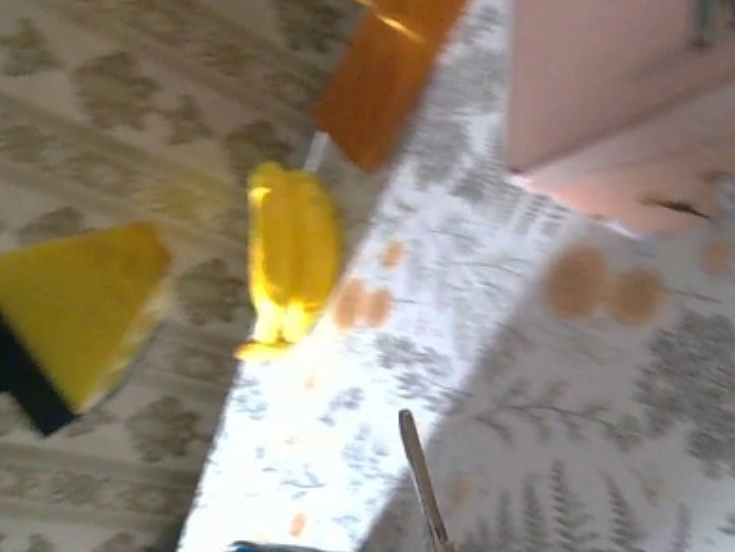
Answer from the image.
<question>Do you think the pink box or point (167, 212) is closer to the camera?</question>
<answer>the pink box</answer>
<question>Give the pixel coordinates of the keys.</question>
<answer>no keys in view</answer>
